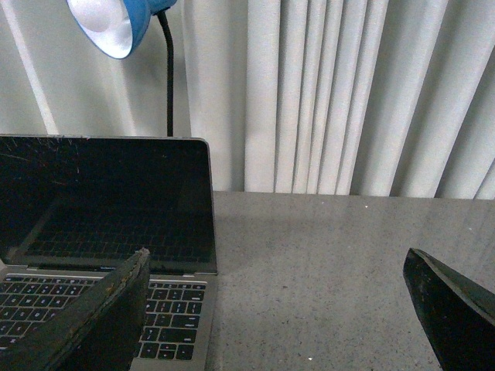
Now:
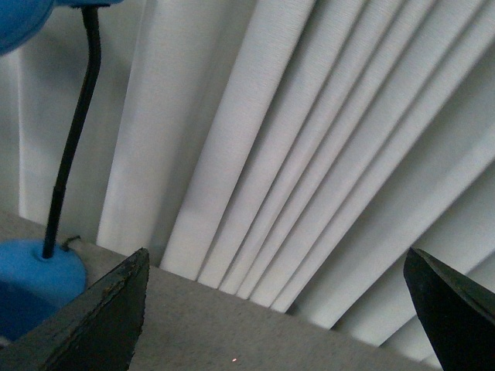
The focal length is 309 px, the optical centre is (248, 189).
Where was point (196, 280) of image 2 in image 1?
[274, 190]
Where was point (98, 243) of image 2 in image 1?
hidden
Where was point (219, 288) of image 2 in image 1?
[292, 191]
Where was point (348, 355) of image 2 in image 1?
[408, 206]
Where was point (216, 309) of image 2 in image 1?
[295, 202]
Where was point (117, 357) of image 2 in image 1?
on the gripper
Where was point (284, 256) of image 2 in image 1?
[329, 144]
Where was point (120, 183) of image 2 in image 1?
[201, 133]
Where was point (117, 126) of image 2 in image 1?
[187, 95]
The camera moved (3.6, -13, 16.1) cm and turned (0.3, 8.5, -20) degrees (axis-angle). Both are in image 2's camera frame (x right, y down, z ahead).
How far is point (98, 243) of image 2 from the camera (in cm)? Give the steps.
Match in image 1: hidden, so can't triangulate
Depth by eye ≈ 45.8 cm
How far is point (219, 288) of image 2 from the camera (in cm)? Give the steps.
Match in image 1: (292, 191)
Lens distortion: small
Without the rotation = (292, 191) rotated by (-0.3, -8.5, 20) degrees = (243, 199)
Disparity in y = 199 − 288 = -89 px
Pixels from centre = 199 − 189 = 10 px
Depth = (focal length × move down − pixels from centre × move ahead) / disparity = (309 × (-13) − 10 × 16.1) / (-89) = (-4017 − 161) / (-89) = -4178 / (-89) = 46.9 cm
